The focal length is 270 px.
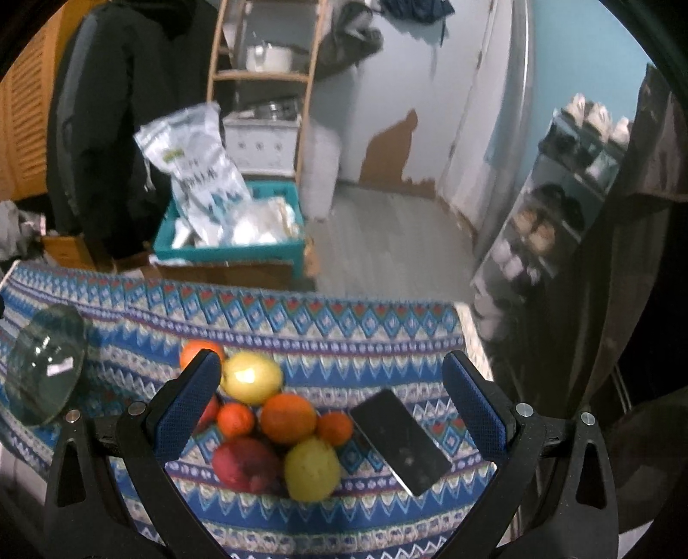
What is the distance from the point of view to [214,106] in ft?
1.654

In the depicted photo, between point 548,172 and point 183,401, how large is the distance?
1137mm

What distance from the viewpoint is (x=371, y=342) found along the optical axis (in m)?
0.406

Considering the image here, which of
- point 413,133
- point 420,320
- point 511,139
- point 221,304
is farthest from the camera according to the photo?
point 413,133

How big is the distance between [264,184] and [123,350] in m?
0.581

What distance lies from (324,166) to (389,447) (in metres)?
1.070

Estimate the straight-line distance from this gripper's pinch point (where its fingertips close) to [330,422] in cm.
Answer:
20.2

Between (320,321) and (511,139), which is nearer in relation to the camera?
(320,321)

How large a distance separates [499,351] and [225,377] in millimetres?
871

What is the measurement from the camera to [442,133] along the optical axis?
4.650 ft

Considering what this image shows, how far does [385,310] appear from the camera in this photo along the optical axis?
1.421ft

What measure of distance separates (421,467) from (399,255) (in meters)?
1.018

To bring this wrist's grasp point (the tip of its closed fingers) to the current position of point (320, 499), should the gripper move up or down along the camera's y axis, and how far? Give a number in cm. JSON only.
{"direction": "down", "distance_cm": 19.7}

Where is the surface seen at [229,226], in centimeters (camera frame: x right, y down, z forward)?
(-23.8, -12.0, 57.6)

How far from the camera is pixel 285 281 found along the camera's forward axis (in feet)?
2.102

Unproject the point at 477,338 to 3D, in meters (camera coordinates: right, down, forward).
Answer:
(0.254, 0.106, 0.406)

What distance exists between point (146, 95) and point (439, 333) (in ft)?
2.719

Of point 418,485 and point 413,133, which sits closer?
point 418,485

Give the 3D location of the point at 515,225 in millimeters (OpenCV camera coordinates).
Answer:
(707, -206, 838)

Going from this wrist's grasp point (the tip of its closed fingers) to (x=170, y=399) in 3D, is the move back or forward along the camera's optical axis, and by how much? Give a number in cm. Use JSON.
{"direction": "back", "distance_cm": 6.1}

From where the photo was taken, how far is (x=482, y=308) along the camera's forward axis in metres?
0.988

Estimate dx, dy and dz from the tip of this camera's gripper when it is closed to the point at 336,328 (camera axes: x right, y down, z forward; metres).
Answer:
(0.005, 0.041, 0.279)

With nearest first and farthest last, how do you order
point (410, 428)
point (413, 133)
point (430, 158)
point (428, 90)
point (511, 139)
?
1. point (410, 428)
2. point (511, 139)
3. point (428, 90)
4. point (413, 133)
5. point (430, 158)

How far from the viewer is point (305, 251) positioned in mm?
592

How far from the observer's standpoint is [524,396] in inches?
22.89

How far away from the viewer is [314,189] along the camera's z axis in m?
1.167

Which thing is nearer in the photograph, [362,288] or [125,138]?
[125,138]
